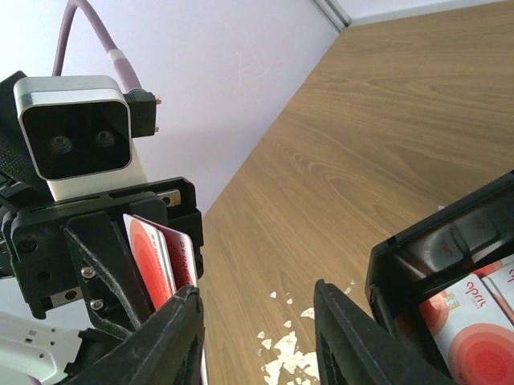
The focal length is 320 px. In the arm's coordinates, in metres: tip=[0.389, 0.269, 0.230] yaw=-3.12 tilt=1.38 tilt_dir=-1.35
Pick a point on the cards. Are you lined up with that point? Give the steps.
Cards: at (157, 257)
Spot straight below the gripper: below the picture
Offset right in the picture ≈ -0.023 m
Offset up in the picture ≈ 0.015 m
Picture right, in the arm's axes = (cos(yaw), sin(yaw)) = (cos(-3.12), sin(-3.12)) = (-1.000, -0.022)
Picture up, in the arm's axes = (-sin(yaw), cos(yaw)) = (0.022, -1.000)
Move = offset right * picture right + offset up * picture up = -0.023 * (-1.000, -0.022) + 0.015 * (0.022, -1.000) = (0.023, -0.014) m
New position = tip + move = (0.389, 0.269) + (0.023, -0.014) = (0.412, 0.255) m
Distance to move = sqrt(0.023^2 + (-0.014)^2) = 0.027 m
Lined up (within 0.02 m)? 0.027 >= 0.02, so no
